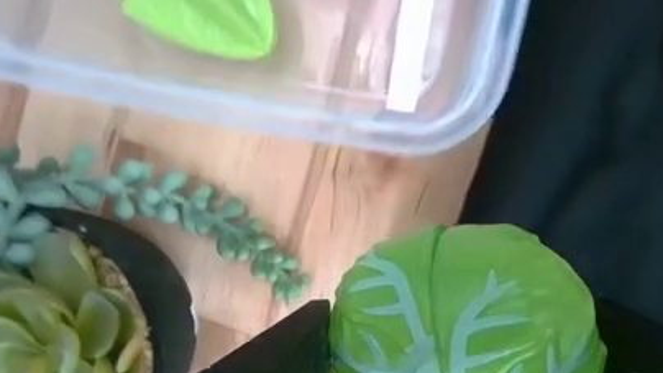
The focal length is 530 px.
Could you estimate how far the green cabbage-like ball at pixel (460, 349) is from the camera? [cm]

8.4 cm

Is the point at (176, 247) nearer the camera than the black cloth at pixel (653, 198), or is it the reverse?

the black cloth at pixel (653, 198)

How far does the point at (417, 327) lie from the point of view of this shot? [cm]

8.7 cm

